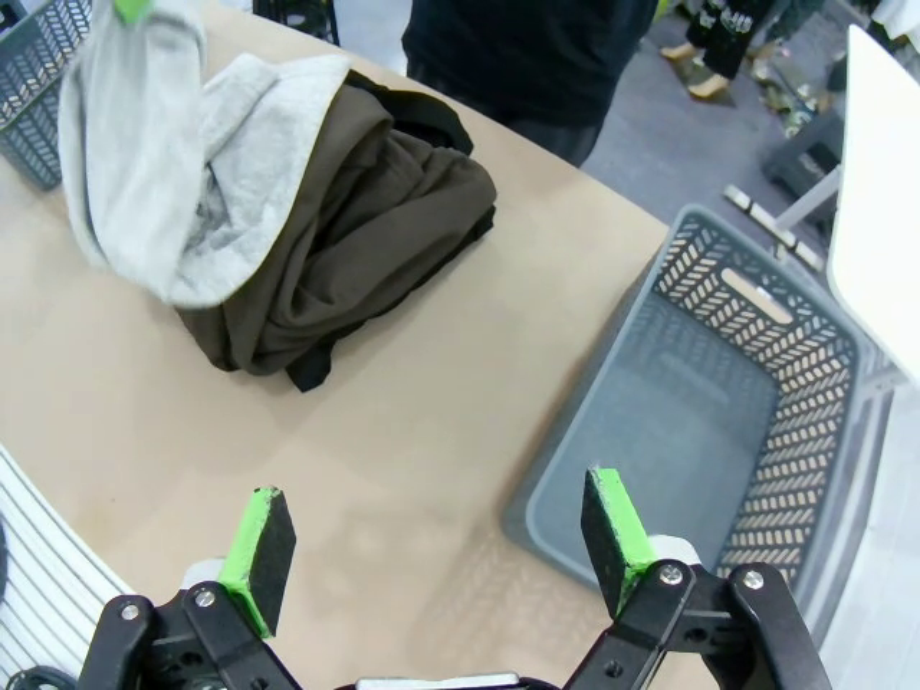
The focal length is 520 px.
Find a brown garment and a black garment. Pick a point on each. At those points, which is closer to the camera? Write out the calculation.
Brown garment: at (388, 204), depth ≈ 36.5 cm
Black garment: at (541, 61), depth ≈ 58.1 cm
Depths: 36.5 < 58.1
Closer to the camera: brown garment
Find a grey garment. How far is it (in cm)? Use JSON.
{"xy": [569, 143], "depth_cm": 72.3}
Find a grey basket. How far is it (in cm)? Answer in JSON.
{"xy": [713, 403], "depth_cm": 47.4}
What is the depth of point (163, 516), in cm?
37.4
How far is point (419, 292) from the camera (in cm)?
47.1
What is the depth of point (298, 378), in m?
0.42
